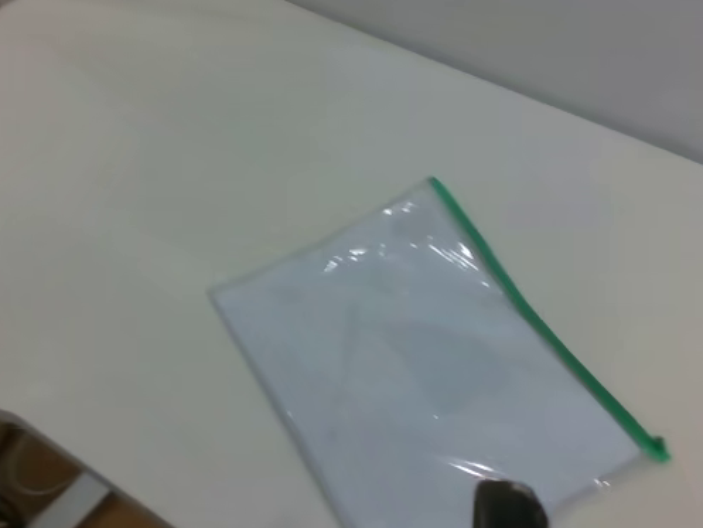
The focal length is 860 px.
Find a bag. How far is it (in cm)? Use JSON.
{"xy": [425, 382], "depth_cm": 63.5}
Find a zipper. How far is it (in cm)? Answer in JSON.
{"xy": [535, 320], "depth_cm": 66.5}
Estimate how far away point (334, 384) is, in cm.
63.8
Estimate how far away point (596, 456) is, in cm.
59.4
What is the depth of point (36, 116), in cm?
84.2
